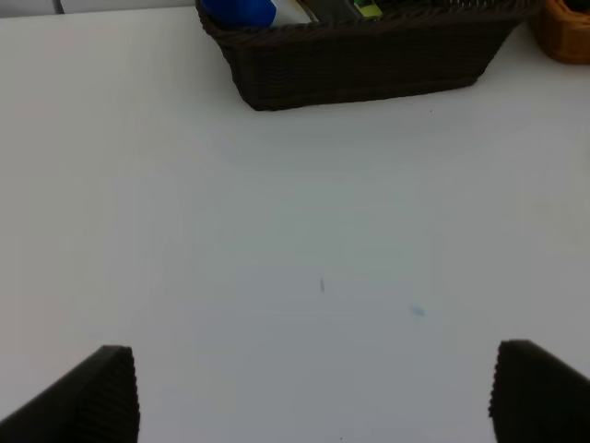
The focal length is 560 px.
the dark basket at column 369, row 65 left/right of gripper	right
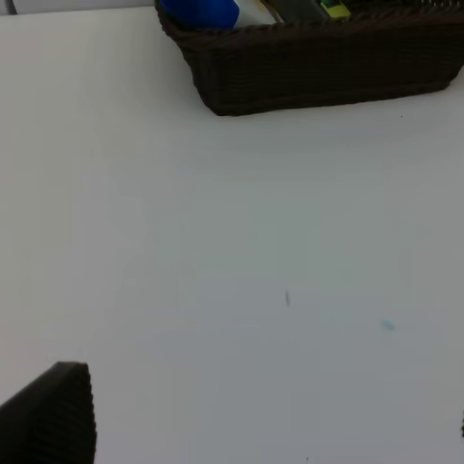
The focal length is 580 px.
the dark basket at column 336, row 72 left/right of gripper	right
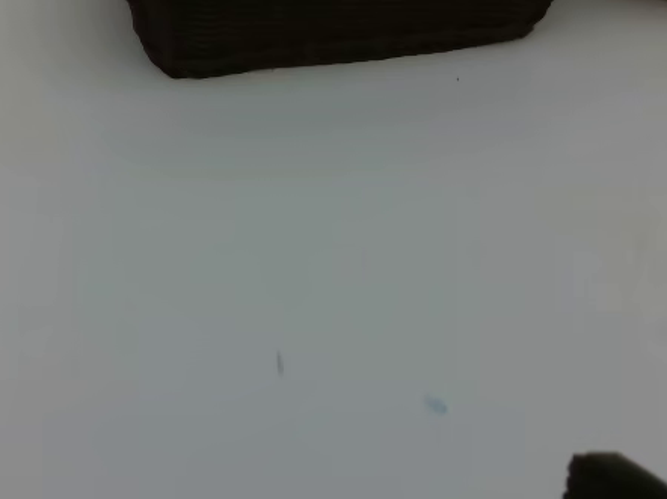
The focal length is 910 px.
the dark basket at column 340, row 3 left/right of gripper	right
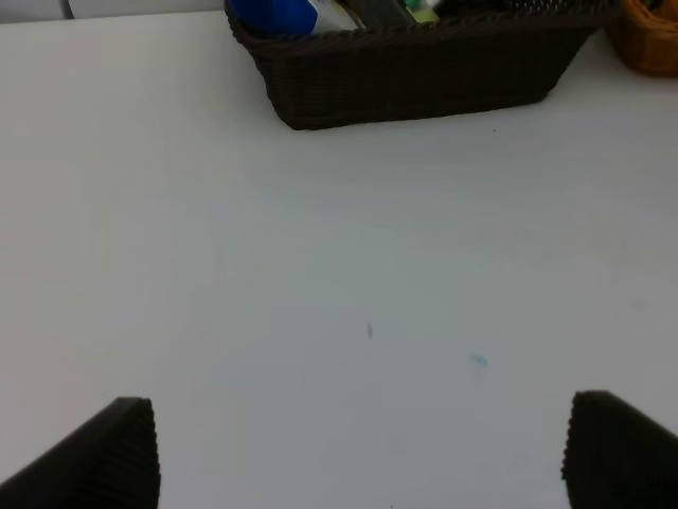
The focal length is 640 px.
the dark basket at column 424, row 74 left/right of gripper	right
